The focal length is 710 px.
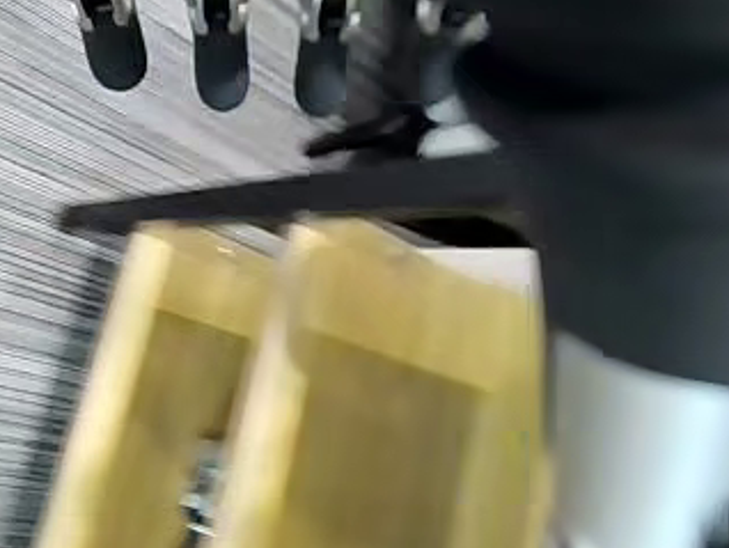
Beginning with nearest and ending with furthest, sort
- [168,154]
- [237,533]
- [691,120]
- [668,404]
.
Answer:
1. [691,120]
2. [668,404]
3. [237,533]
4. [168,154]

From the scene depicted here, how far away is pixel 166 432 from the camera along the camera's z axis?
0.574m

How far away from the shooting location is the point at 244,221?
1.452 ft

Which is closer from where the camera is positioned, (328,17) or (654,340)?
(654,340)

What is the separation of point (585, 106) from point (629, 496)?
1.96 inches

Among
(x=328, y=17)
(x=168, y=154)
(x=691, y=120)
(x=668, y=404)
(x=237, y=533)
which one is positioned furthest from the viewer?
(x=168, y=154)

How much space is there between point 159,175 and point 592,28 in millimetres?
657

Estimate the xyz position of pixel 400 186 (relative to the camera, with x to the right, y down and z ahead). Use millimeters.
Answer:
(17, -43, 349)

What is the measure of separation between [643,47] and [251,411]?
14.98 inches

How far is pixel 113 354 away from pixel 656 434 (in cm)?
51.9

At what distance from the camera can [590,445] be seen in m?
0.091

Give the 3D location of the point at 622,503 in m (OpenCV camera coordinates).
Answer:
(0.031, 0.027, 0.090)

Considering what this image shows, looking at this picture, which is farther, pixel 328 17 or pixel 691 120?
pixel 328 17

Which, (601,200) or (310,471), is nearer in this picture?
(601,200)

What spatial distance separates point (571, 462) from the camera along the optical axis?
0.094 m

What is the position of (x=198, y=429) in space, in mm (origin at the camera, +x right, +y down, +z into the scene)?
(-139, 129, 591)

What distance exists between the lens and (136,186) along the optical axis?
65.7 cm

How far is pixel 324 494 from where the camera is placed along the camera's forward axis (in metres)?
0.450

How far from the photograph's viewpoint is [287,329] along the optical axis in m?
0.425

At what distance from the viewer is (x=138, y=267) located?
1.836 feet

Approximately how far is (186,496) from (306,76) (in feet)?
1.609

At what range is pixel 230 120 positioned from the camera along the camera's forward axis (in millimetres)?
735

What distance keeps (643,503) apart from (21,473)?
61.7 centimetres
